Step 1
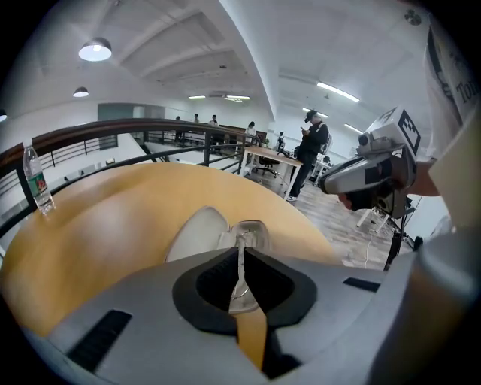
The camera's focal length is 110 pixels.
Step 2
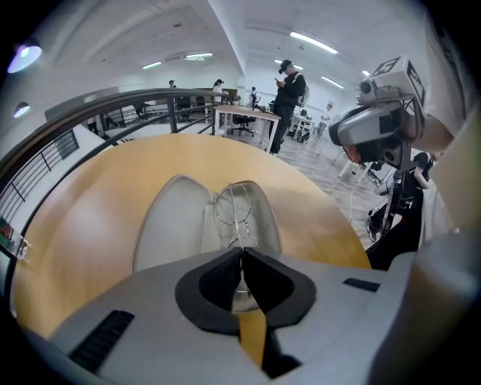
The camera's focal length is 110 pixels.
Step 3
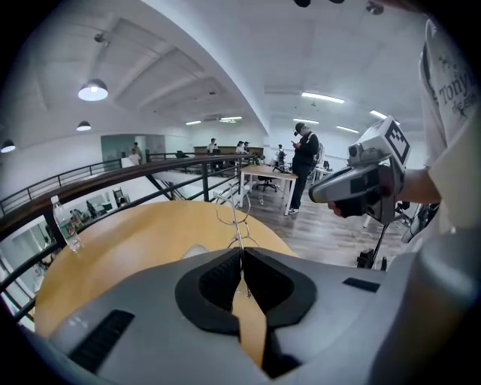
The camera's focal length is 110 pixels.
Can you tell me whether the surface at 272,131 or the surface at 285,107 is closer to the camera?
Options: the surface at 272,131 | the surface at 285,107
the surface at 285,107
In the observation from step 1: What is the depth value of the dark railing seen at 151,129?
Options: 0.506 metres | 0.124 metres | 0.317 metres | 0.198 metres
0.506 metres
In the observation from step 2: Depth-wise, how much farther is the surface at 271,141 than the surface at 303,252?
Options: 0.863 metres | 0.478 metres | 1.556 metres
1.556 metres
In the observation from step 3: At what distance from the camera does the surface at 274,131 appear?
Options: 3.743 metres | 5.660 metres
5.660 metres
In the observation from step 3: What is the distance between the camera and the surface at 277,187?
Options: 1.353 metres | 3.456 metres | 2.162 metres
3.456 metres
